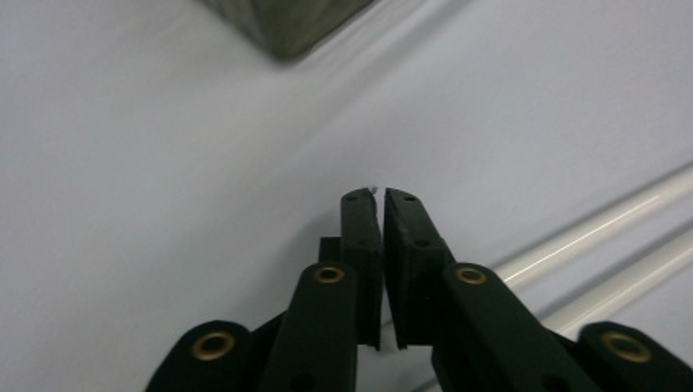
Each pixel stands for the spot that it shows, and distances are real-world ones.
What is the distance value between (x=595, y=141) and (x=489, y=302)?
10.2cm

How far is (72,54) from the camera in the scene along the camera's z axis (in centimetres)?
16.5

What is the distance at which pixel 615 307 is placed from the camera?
0.347ft

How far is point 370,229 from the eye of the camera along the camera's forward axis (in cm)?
8.0

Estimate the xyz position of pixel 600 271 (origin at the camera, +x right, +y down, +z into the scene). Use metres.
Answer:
(0.081, 0.024, 0.112)

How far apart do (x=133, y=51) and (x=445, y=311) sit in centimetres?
17.5

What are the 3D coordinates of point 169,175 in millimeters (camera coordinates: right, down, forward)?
(-69, -8, 138)

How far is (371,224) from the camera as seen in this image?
0.08 metres

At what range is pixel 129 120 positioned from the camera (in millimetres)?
149

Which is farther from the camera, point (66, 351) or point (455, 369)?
point (66, 351)

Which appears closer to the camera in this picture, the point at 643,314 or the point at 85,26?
the point at 643,314

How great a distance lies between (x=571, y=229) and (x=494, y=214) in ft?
0.08

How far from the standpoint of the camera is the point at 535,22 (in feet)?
0.49

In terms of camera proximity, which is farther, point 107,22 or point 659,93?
point 107,22

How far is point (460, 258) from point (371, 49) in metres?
0.09

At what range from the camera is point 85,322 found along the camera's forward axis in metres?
0.12

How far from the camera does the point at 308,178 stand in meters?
0.13
